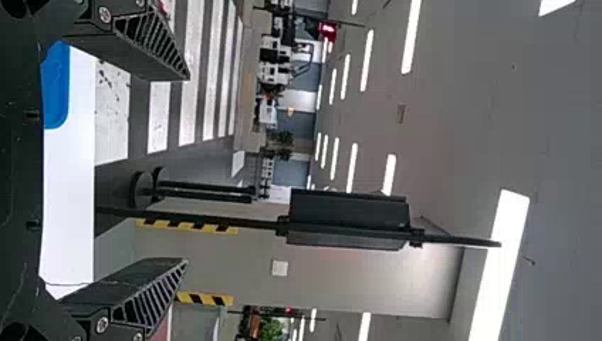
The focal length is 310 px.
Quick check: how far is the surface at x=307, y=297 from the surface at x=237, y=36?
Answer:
~489 centimeters
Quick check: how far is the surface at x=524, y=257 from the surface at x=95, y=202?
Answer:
~267 centimeters
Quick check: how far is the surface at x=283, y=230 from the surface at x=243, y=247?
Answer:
~92 centimeters
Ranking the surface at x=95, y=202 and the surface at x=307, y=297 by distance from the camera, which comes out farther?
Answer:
the surface at x=307, y=297
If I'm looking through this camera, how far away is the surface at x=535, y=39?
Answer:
~203 centimeters
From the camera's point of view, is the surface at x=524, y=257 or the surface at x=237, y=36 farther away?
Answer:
the surface at x=237, y=36
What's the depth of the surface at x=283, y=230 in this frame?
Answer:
~167 centimeters
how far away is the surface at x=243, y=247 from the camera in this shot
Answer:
~246 centimeters
